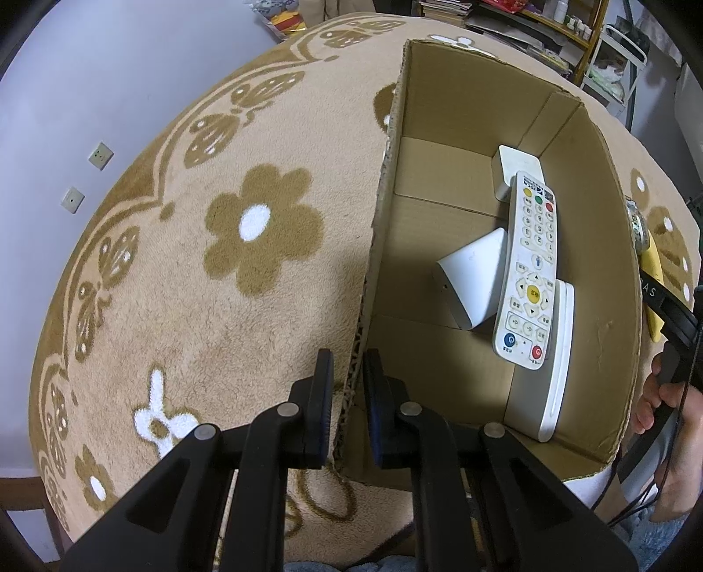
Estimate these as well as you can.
In camera coordinates, the surface at column 222, row 174 has a depth of 236 mm.
The surface at column 527, row 297 and the surface at column 469, row 412 differ in depth, and the closer of them is the surface at column 527, row 297.
Of the surface at column 448, row 67 and the surface at column 543, row 165, the more remote from the camera is the surface at column 543, row 165.
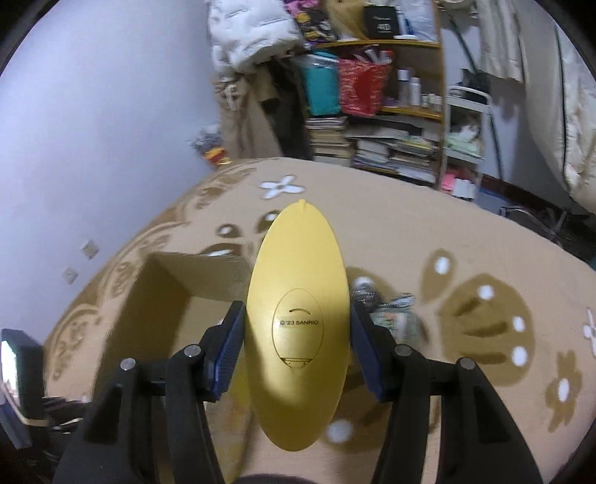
In camera coordinates, the surface at column 252, row 124 has a depth of 1058 mm.
The surface at column 338, row 118 and the surface at column 360, row 79 differ in depth, and the closer of them is the surface at column 360, row 79.
Of the surface at column 414, row 102 and the surface at column 189, row 83, the more remote from the camera is the surface at column 189, row 83.
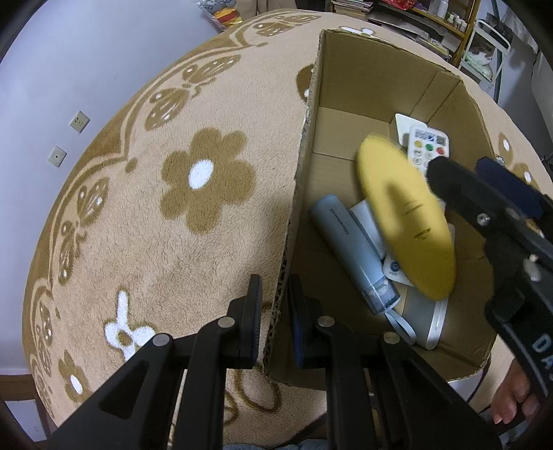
In camera coordinates, the surface at column 167, row 83 has a depth of 284 mm.
The surface at column 229, row 242 and the surface at column 106, row 114 differ in depth, and the closer of them is the surface at column 229, row 242.
Of the surface at column 97, row 217 and the surface at column 130, row 311, the more remote from the camera is the surface at column 97, row 217.
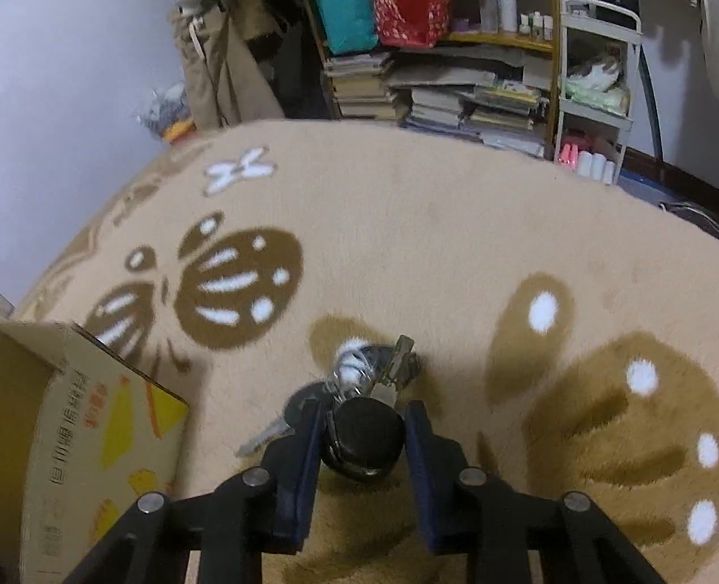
In camera coordinates, the surface at column 438, row 328 has a depth of 202 mm.
The surface at column 307, row 250 and the surface at column 103, row 470 differ in depth, and the closer of them is the surface at column 103, row 470.
Of the surface at column 641, row 293 and the surface at column 253, row 274, the more remote from the camera is the surface at column 253, row 274.
